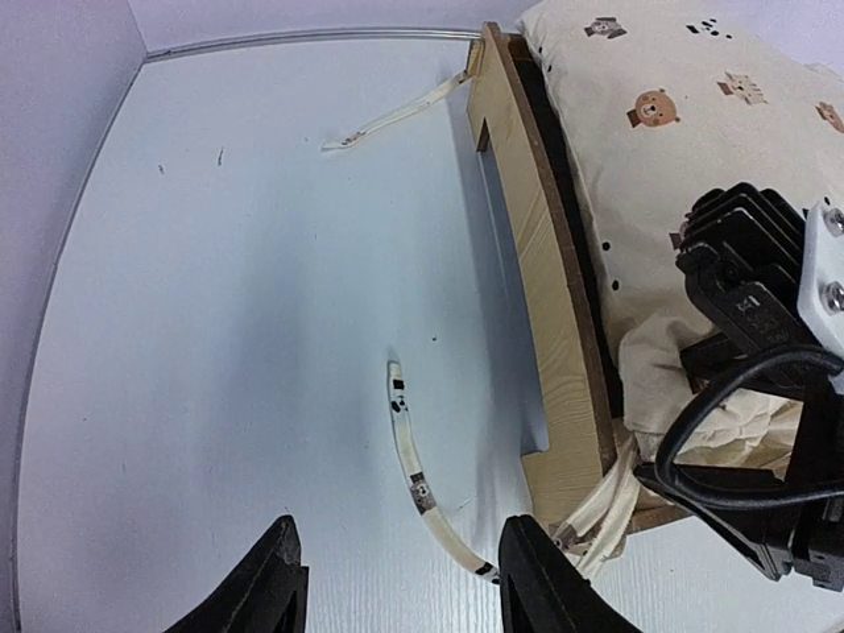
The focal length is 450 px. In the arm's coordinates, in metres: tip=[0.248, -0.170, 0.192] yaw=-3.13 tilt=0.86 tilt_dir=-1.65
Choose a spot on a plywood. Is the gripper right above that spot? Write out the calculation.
Plywood: at (563, 474)
Spot straight below the gripper: (380, 511)
Gap right in the picture ≈ 0.097 m
Gap up in the picture ≈ 0.018 m
Picture right, in the arm's axes = (cos(yaw), sin(yaw)) = (cos(-3.13), sin(-3.13)) = (-1.000, -0.012)
Picture up, in the arm's axes = (-sin(yaw), cos(yaw)) = (0.012, -1.000)
Move = gap right × picture right + gap up × picture up = 0.097 × (-1.000, -0.012) + 0.018 × (0.012, -1.000) = (-0.097, -0.019) m
New position = tip + move = (0.248, -0.170) + (-0.097, -0.019) = (0.151, -0.189) m
Length of the move = √((-0.097)² + (-0.019)²) = 0.099 m
Lined up (within 0.02 m)? 0.099 ≥ 0.02, so no
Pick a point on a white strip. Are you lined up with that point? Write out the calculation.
White strip: at (364, 131)
Spot straight below the gripper: (380, 511)
Gap right in the picture ≈ -0.022 m
Gap up in the picture ≈ 0.323 m
Picture right, in the arm's axes = (cos(yaw), sin(yaw)) = (cos(-3.13), sin(-3.13)) = (-1.000, -0.012)
Picture up, in the arm's axes = (-sin(yaw), cos(yaw)) = (0.012, -1.000)
Move = gap right × picture right + gap up × picture up = -0.022 × (-1.000, -0.012) + 0.323 × (0.012, -1.000) = (0.026, -0.323) m
New position = tip + move = (0.248, -0.170) + (0.026, -0.323) = (0.274, -0.493) m
Length of the move = √(0.026² + (-0.323)²) = 0.324 m
Lined up (within 0.02 m)? 0.324 ≥ 0.02, so no
